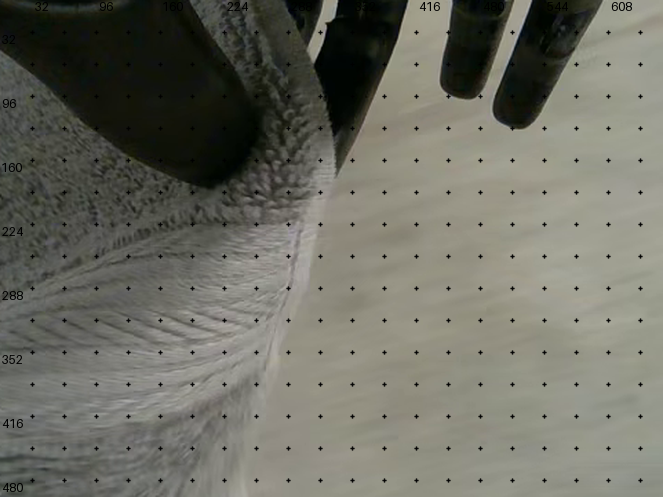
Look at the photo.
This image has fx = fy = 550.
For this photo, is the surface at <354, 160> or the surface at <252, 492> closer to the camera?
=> The surface at <252, 492>
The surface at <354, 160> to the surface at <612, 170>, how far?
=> Approximately 277mm
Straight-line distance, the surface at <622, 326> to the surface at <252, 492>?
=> Approximately 403mm
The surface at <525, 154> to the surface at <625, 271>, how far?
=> Approximately 158mm
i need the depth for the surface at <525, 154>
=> Approximately 602mm
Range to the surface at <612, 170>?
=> Approximately 594mm
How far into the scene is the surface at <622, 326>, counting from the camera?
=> Approximately 560mm
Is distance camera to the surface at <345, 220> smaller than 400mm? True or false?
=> False
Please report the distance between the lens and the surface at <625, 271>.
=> Approximately 572mm
